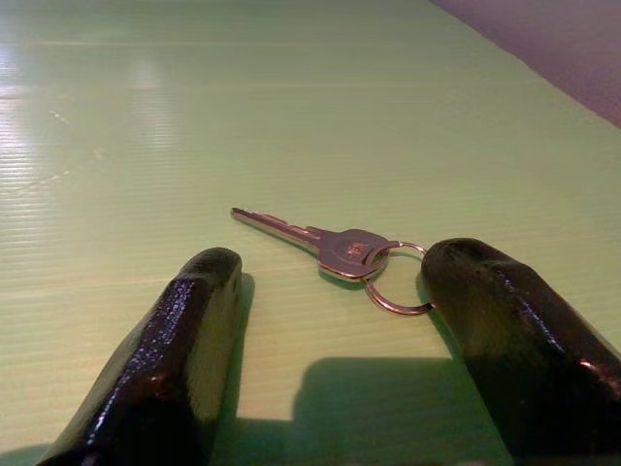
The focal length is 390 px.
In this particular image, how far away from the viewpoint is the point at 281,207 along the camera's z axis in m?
0.14

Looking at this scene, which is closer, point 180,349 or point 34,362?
point 180,349

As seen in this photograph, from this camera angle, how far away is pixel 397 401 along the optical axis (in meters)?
0.09

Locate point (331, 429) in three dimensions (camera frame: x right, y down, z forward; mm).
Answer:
(5, 44, 85)

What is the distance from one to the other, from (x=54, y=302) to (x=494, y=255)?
112 millimetres

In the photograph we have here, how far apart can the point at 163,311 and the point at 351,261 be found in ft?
0.19

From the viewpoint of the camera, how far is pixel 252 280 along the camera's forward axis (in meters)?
0.12

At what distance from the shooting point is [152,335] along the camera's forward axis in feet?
0.21

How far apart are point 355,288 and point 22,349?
85 mm

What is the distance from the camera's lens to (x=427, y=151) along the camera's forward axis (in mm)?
164

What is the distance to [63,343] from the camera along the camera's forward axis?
0.10m

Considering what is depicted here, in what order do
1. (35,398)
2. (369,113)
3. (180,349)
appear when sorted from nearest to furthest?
(180,349)
(35,398)
(369,113)

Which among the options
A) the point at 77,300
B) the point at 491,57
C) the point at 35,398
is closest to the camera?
the point at 35,398

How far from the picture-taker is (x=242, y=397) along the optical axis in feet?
0.29

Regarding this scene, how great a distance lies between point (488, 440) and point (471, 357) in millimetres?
17

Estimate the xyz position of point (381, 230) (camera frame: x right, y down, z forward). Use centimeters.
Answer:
(2.4, 0.1, 13.1)

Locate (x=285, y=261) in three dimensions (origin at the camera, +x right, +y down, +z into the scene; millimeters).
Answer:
(-7, 10, 120)

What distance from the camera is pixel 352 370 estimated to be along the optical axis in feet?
0.31

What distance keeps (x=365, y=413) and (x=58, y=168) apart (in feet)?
0.46

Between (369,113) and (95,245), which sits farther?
(369,113)

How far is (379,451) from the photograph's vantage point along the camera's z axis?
0.269 feet

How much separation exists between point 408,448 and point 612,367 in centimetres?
4.3

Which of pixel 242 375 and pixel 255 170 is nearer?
pixel 242 375
